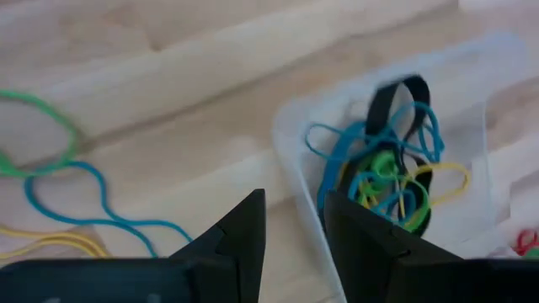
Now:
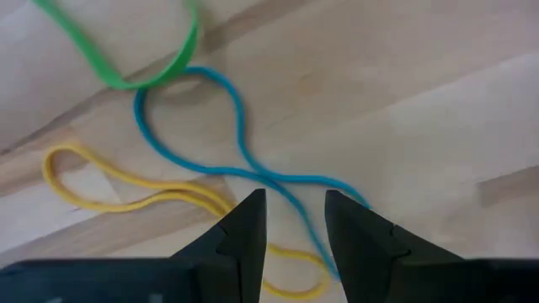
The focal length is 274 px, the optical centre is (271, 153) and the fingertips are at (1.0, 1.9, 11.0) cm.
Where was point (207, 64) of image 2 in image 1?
[82, 159]
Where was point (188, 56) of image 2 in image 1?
[69, 155]
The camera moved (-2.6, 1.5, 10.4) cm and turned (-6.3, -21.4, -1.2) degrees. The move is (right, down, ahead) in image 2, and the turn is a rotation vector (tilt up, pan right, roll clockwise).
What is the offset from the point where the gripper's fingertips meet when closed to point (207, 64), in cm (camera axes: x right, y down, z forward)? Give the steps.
In image 1: (82, 159)
Lens distortion: small
Corrected for the turn = (82, 159) rotated by (6.3, 21.4, 1.2) degrees = (207, 127)
Shift in y = 127 - 64 = 63 px
Pixels from centre = 127 - 153 = -26 px
Depth = (focal length · move down - pixels from centre · move ahead) / shift = (274 · 1.5 - (-26) · 10.4) / 63 = (411 - (-270.4)) / 63 = 681.4 / 63 = 10.8 cm
Right of the camera = (x - centre x) · depth / focal length = (207 - 271) · 10.8 / 274 = -2.5 cm
Down from the camera = (y - centre y) · depth / focal length = (64 - 153) · 10.8 / 274 = -3.5 cm
Offset = (right, down, depth) - fingertips = (-2.5, -3.5, 10.8) - (1.0, 1.9, 11.0) = (-3.5, -5.4, -0.2) cm
Is that point where the fingertips would close? no
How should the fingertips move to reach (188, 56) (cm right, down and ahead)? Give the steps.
In image 1: (69, 155)
Lens distortion: small
Corrected for the turn = (69, 155) rotated by (6.3, 21.4, 1.2) degrees = (197, 124)
Shift in y = 124 - 56 = 68 px
Pixels from centre = 124 - 153 = -29 px
Depth = (focal length · move down - pixels from centre · move ahead) / shift = (274 · 1.5 - (-29) · 10.4) / 68 = (411 - (-301.6)) / 68 = 712.6 / 68 = 10.5 cm
Right of the camera = (x - centre x) · depth / focal length = (188 - 271) · 10.5 / 274 = -3.2 cm
Down from the camera = (y - centre y) · depth / focal length = (56 - 153) · 10.5 / 274 = -3.7 cm
Offset = (right, down, depth) - fingertips = (-3.2, -3.7, 10.5) - (1.0, 1.9, 11.0) = (-4.2, -5.6, -0.5) cm
Is that point where the fingertips would close? no
